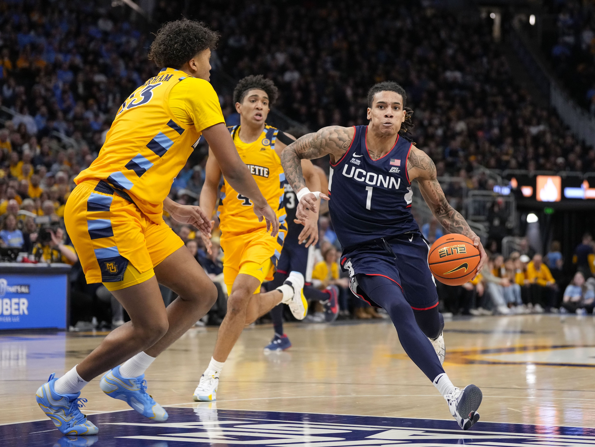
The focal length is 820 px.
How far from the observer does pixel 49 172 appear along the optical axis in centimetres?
1474

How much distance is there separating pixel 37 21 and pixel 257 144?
13.8m

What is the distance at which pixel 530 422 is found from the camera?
14.8 ft

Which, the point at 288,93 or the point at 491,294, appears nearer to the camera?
the point at 491,294

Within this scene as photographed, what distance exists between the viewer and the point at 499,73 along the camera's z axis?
93.7ft

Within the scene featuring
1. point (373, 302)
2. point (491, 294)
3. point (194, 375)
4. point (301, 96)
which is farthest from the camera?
point (301, 96)

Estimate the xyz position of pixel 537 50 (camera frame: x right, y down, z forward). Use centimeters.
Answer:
(898, -647, 3084)

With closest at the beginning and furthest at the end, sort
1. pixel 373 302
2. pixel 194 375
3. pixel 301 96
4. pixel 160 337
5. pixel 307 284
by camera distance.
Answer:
pixel 160 337, pixel 373 302, pixel 194 375, pixel 307 284, pixel 301 96

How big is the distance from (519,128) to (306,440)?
23657 millimetres

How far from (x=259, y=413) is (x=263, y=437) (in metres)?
0.82

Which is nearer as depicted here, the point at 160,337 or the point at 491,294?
the point at 160,337

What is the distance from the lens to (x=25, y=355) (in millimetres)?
8117

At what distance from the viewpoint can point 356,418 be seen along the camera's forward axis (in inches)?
182

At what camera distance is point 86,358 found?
14.0ft

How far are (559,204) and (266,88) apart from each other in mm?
17807

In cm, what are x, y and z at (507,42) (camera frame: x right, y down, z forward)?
(797, -686, 3129)

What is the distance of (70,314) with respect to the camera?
11.8m

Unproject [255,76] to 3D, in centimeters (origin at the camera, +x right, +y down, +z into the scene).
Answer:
(-37, -131, 736)

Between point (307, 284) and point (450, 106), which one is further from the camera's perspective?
point (450, 106)

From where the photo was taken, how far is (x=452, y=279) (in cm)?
533

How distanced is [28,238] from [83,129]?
574 centimetres

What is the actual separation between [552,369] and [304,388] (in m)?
2.57

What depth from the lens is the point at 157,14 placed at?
24.6 metres
